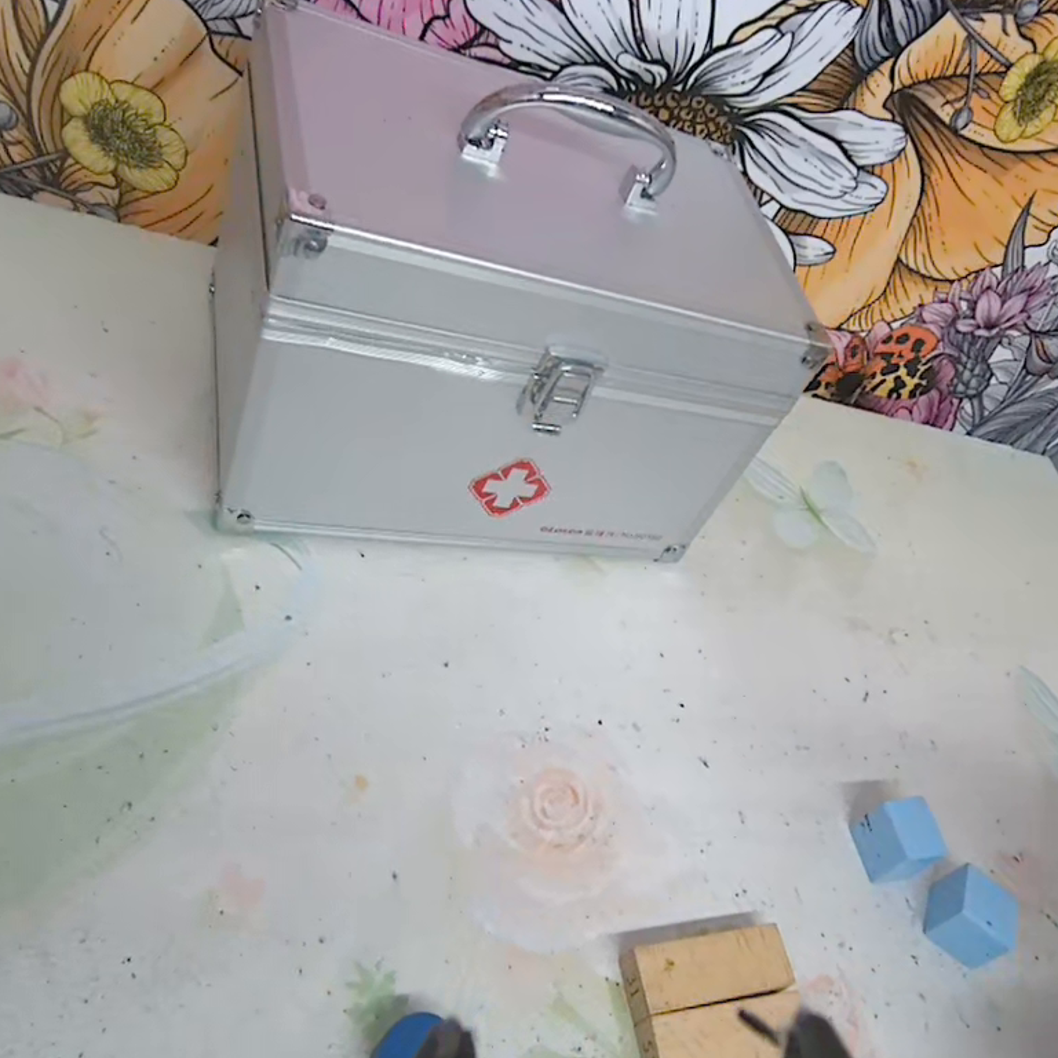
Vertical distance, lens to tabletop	36 cm
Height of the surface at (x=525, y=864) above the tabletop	0 cm
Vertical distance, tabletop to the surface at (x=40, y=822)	0 cm
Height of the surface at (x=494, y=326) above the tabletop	14 cm
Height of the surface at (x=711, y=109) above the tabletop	16 cm
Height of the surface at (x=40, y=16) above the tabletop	8 cm
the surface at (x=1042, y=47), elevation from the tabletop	26 cm
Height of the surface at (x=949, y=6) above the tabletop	26 cm
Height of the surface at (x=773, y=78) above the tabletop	19 cm
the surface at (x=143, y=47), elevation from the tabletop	9 cm
